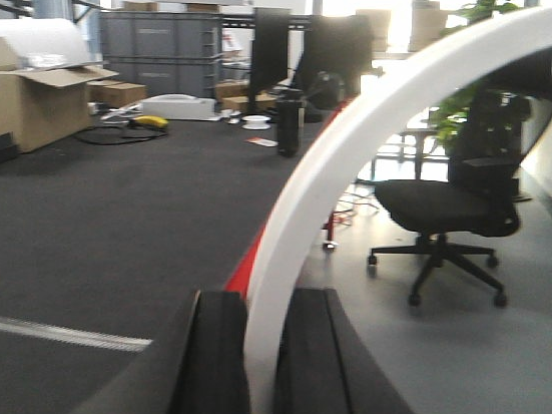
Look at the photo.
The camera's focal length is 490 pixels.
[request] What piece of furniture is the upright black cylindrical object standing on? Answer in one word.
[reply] Table
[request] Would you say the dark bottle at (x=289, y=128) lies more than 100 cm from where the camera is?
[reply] Yes.
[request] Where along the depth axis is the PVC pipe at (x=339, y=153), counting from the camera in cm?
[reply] 9
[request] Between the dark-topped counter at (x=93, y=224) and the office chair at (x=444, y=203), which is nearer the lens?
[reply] dark-topped counter
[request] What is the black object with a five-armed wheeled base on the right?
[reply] An office chair
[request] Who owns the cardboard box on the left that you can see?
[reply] I can't tell who owns the box from a photo.
